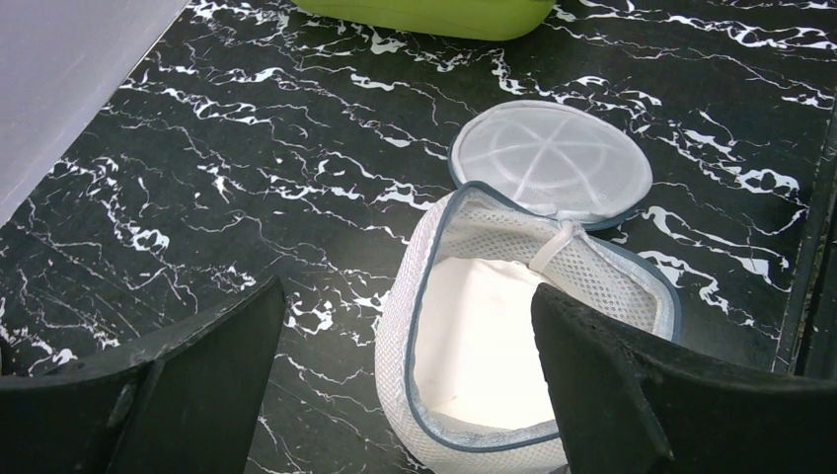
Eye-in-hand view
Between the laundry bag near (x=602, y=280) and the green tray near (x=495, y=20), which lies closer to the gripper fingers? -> laundry bag
